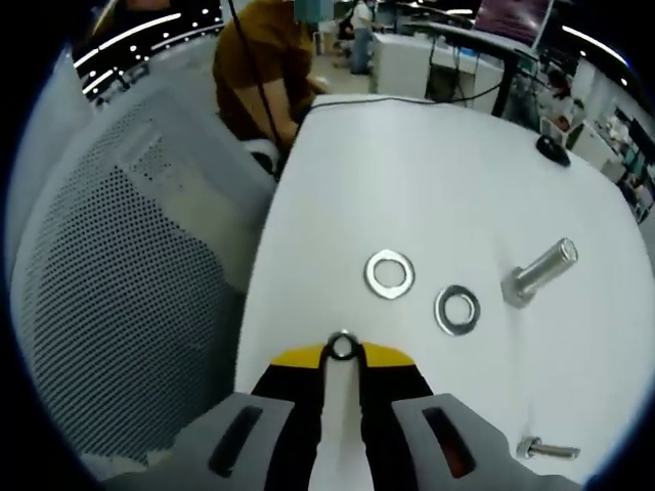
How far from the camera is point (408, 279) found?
0.138m

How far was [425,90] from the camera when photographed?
54.50 inches

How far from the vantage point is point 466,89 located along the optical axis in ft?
3.987

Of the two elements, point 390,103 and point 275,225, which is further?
point 390,103

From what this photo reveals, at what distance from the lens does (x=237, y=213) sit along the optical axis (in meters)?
0.175

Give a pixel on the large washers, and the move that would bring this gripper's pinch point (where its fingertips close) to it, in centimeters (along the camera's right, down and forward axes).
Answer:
(391, 274), offset (3.4, -4.5, 1.7)

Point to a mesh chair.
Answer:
(132, 277)

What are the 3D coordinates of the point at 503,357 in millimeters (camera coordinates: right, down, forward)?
(116, 74, 102)

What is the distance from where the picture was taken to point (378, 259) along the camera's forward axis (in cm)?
14.8

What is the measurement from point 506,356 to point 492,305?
4.0 centimetres

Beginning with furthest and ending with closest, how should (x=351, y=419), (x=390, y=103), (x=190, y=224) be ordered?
1. (x=390, y=103)
2. (x=190, y=224)
3. (x=351, y=419)

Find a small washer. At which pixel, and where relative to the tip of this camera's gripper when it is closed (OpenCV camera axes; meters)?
(342,347), offset (0.001, -0.004, -0.005)

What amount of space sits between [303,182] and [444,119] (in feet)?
0.810

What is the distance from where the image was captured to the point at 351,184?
0.614 feet

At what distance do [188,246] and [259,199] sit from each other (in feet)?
0.273

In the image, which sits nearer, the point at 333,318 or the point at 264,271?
the point at 333,318

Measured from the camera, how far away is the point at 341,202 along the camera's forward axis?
178 mm

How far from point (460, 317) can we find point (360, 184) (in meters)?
0.135

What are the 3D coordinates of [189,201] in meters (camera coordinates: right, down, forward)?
(-0.107, -0.036, 0.132)

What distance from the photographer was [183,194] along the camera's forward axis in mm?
128
